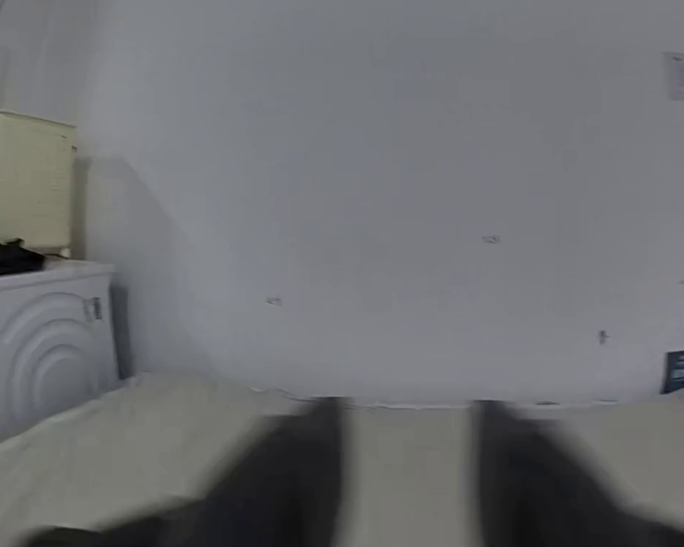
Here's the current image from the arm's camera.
Prompt: Pick the farther one: the surface at x=148, y=56 or the surface at x=353, y=124.
Response: the surface at x=148, y=56

Prompt: Could you estimate how far the surface at x=608, y=260 is from the camera? Roughly is fine.
Response: 3 ft

Prompt: camera to the surface at x=127, y=70 distance pls
Roughly is fine.
Response: 5 ft

